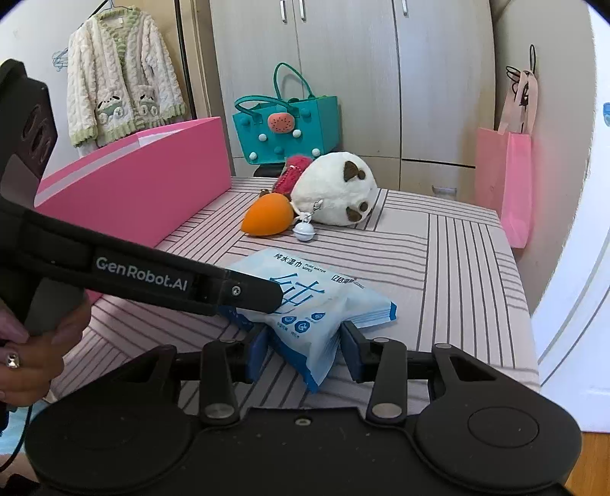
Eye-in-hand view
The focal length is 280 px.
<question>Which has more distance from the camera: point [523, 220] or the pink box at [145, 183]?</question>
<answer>point [523, 220]</answer>
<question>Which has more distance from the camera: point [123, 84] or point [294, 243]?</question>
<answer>point [123, 84]</answer>
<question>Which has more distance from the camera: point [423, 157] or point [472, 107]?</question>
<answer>point [423, 157]</answer>
